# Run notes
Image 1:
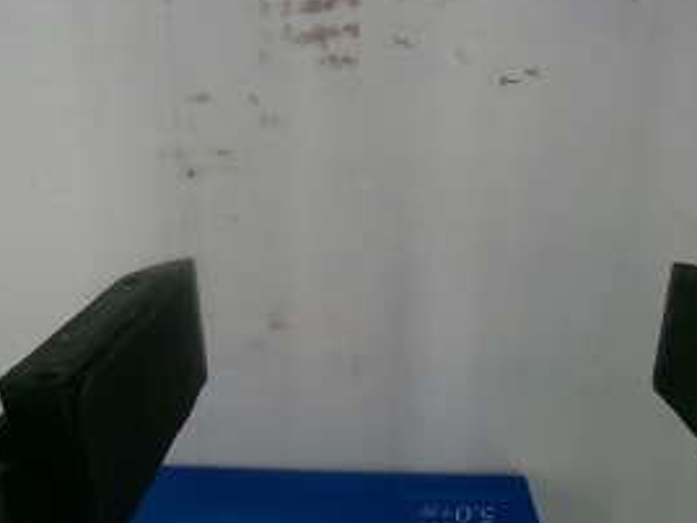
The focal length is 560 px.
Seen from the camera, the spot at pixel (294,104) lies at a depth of 23 centimeters.
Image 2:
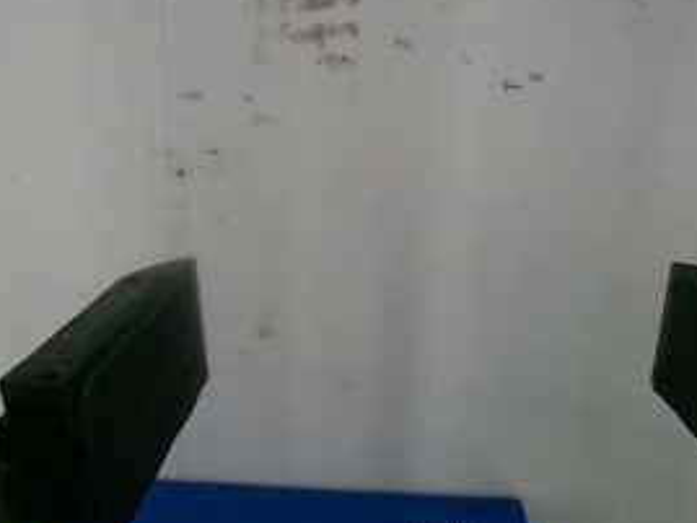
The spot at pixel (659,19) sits 20 centimeters from the camera.
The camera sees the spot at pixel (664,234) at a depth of 22 centimeters.
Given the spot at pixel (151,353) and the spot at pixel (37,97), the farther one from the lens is the spot at pixel (37,97).
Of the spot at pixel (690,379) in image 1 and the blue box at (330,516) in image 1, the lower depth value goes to the spot at pixel (690,379) in image 1.
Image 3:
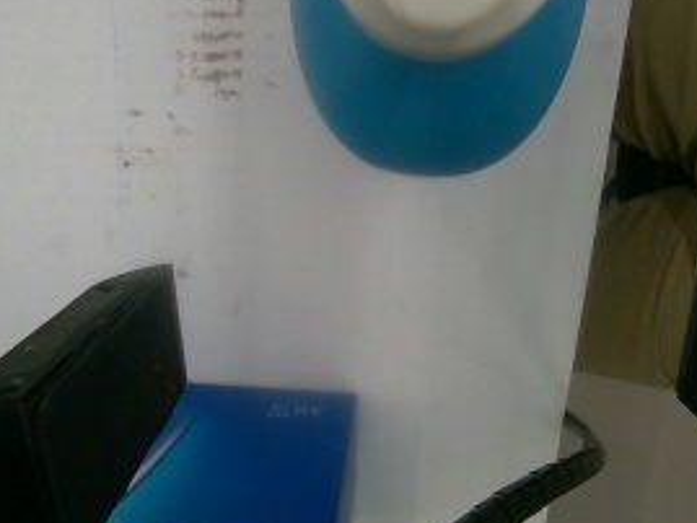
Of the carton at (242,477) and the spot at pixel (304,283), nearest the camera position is the carton at (242,477).
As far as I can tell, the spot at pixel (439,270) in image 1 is 24 centimeters from the camera.
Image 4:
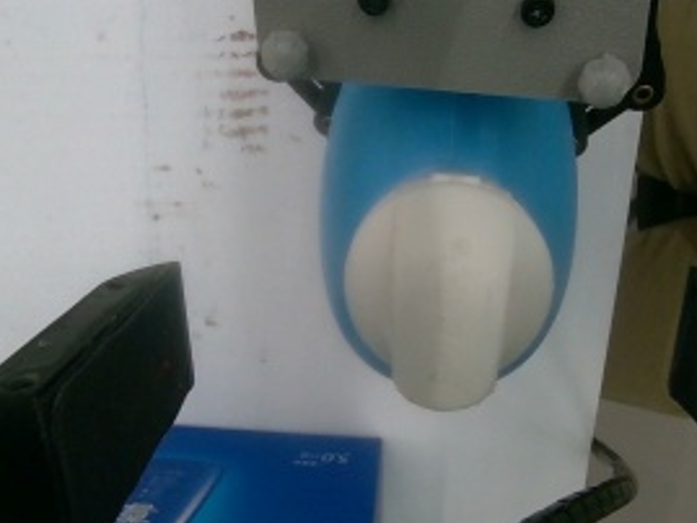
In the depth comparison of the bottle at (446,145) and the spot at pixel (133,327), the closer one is the spot at pixel (133,327).
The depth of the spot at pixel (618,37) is 9 centimeters.
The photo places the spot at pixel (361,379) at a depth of 37 centimeters.
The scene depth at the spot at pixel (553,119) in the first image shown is 22 centimeters.
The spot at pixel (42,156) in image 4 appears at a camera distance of 37 centimeters.
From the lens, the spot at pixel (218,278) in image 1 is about 26 centimeters away.
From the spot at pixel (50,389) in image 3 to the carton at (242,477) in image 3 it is 24 centimeters.
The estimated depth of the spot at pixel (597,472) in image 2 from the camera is 25 centimeters.
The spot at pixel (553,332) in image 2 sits 23 centimeters from the camera.
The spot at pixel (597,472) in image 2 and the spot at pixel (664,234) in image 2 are 11 centimeters apart.
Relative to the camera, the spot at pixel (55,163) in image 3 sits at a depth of 36 centimeters.
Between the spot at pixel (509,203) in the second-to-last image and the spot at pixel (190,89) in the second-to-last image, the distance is 21 centimeters.
